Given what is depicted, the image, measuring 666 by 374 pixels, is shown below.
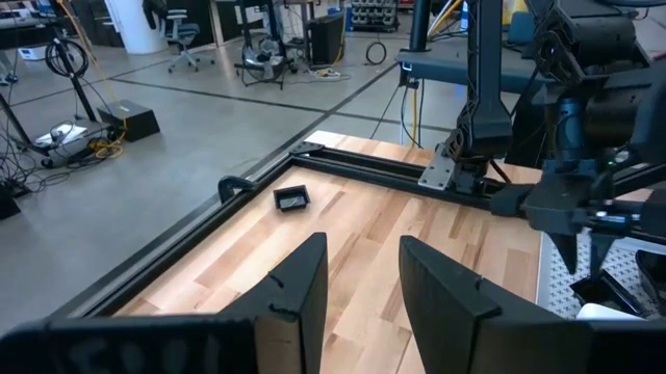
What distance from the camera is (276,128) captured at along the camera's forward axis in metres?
2.99

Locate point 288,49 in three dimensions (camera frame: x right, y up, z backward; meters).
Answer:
(-0.615, 1.837, -4.381)

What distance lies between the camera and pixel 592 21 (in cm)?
31.9

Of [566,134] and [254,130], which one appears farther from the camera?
[254,130]

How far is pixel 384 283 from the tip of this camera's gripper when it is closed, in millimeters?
375

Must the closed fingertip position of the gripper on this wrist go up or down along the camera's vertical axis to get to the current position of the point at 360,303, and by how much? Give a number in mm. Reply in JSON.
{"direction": "down", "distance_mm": 129}

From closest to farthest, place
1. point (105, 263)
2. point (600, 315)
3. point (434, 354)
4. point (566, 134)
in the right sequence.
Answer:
point (434, 354)
point (566, 134)
point (600, 315)
point (105, 263)

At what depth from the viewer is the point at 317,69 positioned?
14.195ft

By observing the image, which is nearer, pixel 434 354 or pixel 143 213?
pixel 434 354

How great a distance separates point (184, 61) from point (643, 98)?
5551mm

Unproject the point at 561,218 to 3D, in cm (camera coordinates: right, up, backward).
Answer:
(21.4, -2.7, -31.7)

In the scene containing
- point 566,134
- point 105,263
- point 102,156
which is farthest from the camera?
point 102,156

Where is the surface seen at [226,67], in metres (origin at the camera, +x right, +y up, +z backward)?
(-1.518, 1.707, -4.650)

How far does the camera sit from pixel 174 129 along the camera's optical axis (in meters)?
3.07

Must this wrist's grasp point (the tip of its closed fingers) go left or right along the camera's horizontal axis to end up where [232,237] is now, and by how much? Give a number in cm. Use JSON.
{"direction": "left", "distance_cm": 18.1}

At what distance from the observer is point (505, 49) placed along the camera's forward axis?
0.93 metres

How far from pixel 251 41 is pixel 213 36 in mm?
1075

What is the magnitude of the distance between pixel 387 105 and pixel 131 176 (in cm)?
227.7

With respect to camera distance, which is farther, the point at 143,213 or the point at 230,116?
the point at 230,116

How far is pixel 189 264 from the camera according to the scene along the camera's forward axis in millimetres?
511

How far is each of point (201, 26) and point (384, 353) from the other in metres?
5.36

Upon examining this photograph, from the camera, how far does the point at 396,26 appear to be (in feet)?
17.51

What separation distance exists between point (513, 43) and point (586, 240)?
651 millimetres

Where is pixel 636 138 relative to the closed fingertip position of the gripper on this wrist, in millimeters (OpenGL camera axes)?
(228, 60, -155)

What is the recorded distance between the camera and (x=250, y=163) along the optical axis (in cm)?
248.5

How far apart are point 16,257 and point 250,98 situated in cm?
243.3

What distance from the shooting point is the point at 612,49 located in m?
0.32
